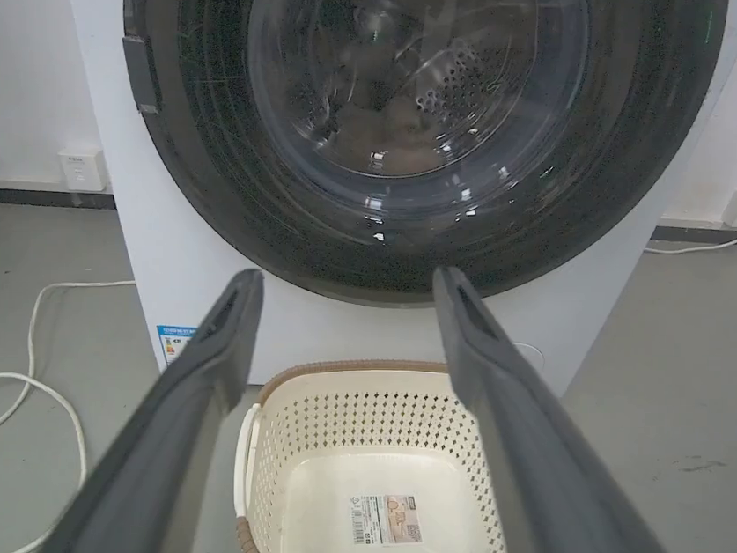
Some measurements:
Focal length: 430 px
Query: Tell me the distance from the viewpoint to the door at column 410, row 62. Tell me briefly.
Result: I'd say 41.9 cm.
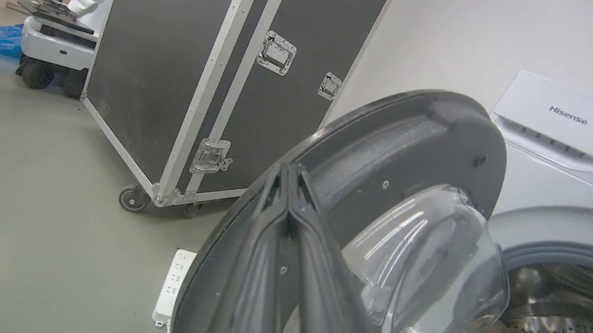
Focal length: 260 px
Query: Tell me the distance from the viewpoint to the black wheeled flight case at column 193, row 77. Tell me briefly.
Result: I'd say 75.0 cm.
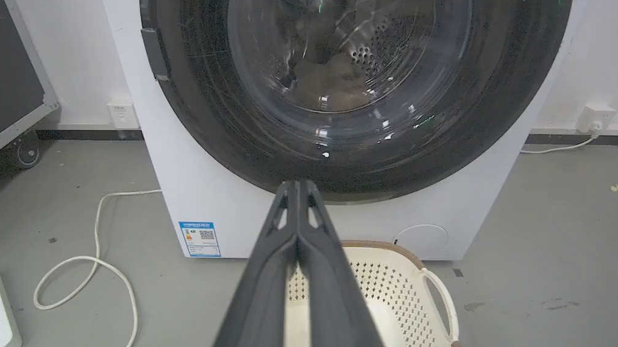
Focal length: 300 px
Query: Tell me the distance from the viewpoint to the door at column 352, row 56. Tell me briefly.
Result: I'd say 43.6 cm.
